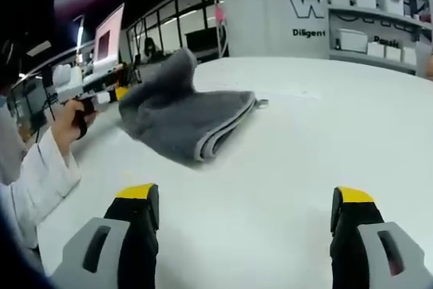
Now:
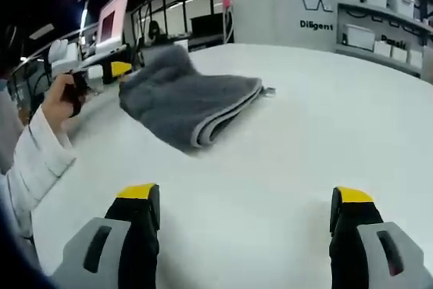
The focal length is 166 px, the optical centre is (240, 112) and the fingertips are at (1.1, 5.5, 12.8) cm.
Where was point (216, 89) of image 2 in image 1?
[213, 104]
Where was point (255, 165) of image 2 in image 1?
[254, 176]
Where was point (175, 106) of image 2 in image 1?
[176, 122]
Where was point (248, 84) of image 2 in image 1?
[243, 97]
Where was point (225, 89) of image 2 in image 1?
[222, 104]
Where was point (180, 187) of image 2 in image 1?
[184, 200]
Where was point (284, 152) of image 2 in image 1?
[281, 161]
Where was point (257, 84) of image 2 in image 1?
[251, 97]
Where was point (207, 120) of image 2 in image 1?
[208, 134]
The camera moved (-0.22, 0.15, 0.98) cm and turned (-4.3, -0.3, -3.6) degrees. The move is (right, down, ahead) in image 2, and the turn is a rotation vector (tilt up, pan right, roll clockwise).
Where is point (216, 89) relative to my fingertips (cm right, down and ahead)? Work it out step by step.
Match in image 1: (213, 104)
Lens distortion: small
Without the rotation = (213, 104) rotated by (4.3, 0.3, 3.6) degrees = (215, 90)
Parallax in x = 215 - 216 = -1 px, too small to triangulate
Depth ≈ 28.3 cm
Right of the camera ≈ -4.3 cm
Down from the camera ≈ -4.0 cm
Offset = (right, down, depth) - fingertips = (-4.3, -4.0, 28.3) - (1.1, 5.5, 12.8) = (-5.4, -9.5, 15.5) cm
Between the fingers? no
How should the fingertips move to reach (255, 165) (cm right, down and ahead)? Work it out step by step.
Match in image 1: (254, 176)
Lens distortion: small
Without the rotation = (254, 176) rotated by (4.3, 0.3, 3.6) degrees = (251, 163)
Parallax in x = 251 - 255 = -4 px, too small to triangulate
Depth ≈ 16.4 cm
Right of the camera ≈ 1.5 cm
Down from the camera ≈ 5.4 cm
Offset = (right, down, depth) - fingertips = (1.5, 5.4, 16.4) - (1.1, 5.5, 12.8) = (0.4, -0.1, 3.6) cm
Between the fingers? no
